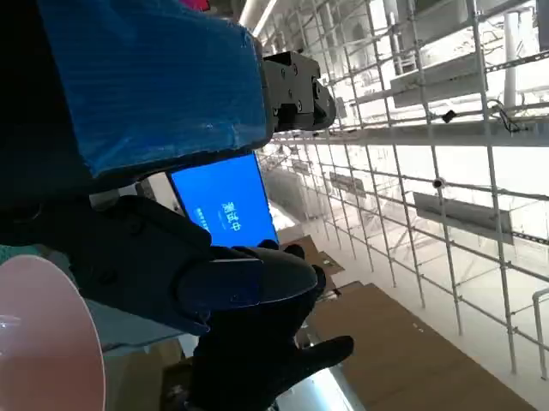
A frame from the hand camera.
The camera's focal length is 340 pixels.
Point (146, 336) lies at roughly 109.1 centimeters from the camera.
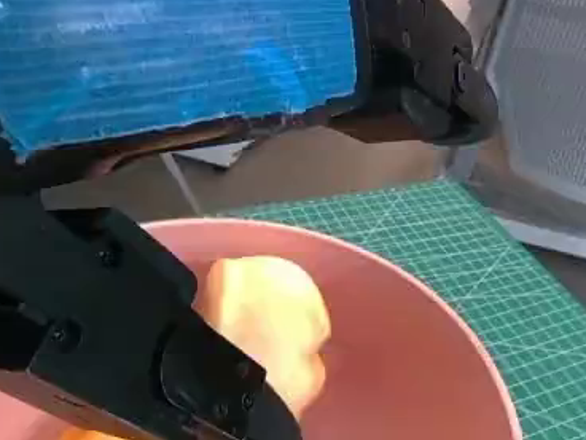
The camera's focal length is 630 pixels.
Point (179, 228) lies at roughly 27.0 centimeters from the camera.
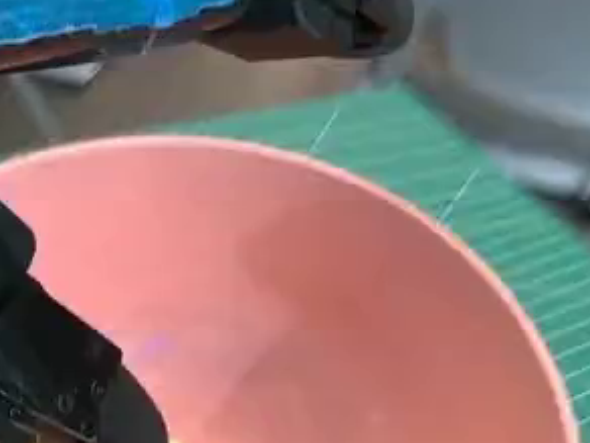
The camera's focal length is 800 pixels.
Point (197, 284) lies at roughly 29.7 centimeters from the camera.
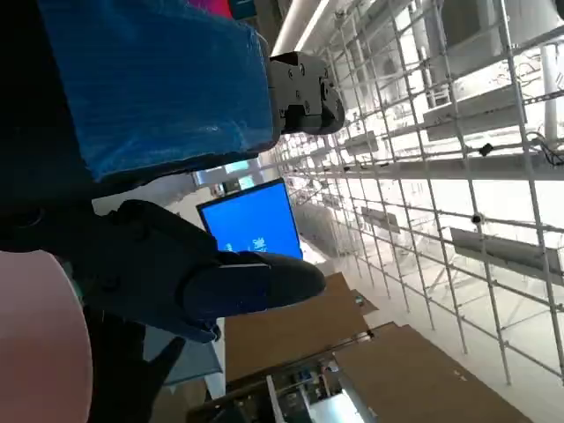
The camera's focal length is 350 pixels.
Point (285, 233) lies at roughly 141.3 centimeters from the camera.
